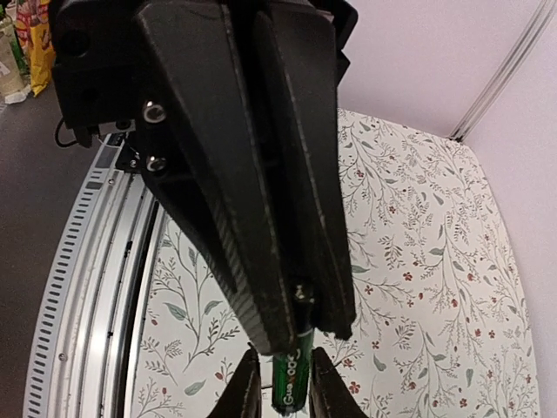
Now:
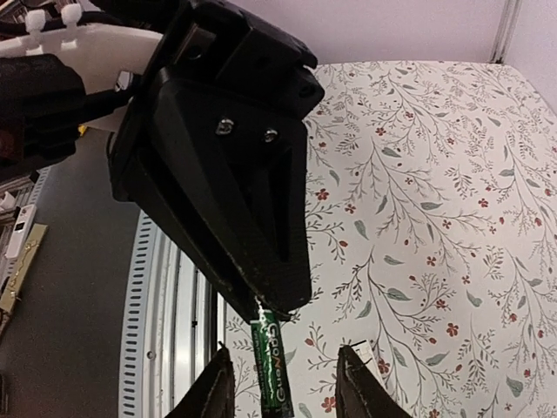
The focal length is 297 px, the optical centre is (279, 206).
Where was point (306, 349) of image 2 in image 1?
[215, 382]
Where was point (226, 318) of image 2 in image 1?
[142, 337]
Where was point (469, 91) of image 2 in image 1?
[423, 163]
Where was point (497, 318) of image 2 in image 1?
[397, 384]
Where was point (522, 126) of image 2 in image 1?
[463, 209]
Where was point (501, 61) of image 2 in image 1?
[461, 140]
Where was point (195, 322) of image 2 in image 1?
[110, 333]
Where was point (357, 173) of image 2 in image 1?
hidden
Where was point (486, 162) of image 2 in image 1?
[419, 237]
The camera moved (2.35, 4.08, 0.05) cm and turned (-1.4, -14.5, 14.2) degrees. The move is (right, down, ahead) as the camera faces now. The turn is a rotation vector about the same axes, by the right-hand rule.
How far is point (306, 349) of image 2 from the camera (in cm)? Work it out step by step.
Match in image 1: (215, 382)
Lens distortion: too large to triangulate
Depth ≈ 31.4 cm
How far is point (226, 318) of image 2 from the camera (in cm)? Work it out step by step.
Match in image 1: (142, 337)
Lens distortion: too large to triangulate
Depth ≈ 34.7 cm
